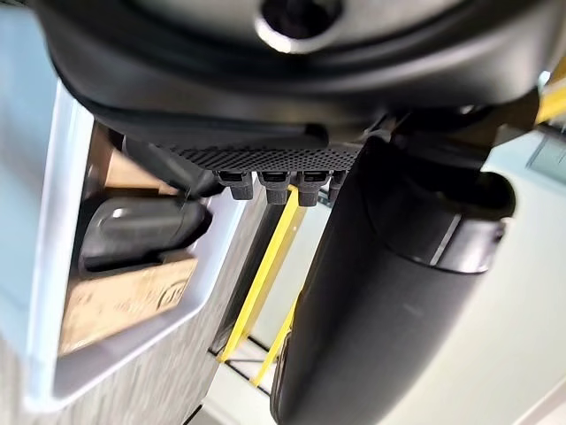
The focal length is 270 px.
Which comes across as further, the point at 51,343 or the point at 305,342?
the point at 51,343

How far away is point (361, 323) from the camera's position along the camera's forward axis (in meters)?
0.065

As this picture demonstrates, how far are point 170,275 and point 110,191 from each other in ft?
0.743

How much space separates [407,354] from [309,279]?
0.099ft

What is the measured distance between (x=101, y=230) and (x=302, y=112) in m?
0.439

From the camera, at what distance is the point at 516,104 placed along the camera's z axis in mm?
49

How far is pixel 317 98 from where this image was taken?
53mm

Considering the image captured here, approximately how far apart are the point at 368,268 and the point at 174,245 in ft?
1.813

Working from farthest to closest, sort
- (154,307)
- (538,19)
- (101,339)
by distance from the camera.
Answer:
1. (154,307)
2. (101,339)
3. (538,19)

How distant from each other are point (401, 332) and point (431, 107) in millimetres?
49

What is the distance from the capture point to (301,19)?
42mm

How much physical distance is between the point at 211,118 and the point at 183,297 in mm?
703

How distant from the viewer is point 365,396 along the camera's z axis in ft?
0.242

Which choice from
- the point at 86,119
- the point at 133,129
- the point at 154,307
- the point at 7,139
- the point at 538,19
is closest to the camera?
the point at 538,19

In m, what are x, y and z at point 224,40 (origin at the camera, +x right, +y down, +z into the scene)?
(-0.012, -0.032, 0.046)

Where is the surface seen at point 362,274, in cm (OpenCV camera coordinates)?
(1.5, 1.1, 6.1)

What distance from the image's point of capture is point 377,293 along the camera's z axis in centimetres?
6.1

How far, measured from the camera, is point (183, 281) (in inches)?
23.98

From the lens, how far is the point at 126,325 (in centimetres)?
51.9

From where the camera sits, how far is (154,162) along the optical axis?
406 millimetres

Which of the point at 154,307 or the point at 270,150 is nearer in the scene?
the point at 270,150

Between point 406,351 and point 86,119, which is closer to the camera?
point 406,351

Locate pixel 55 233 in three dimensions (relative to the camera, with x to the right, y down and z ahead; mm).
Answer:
(-270, 8, 301)
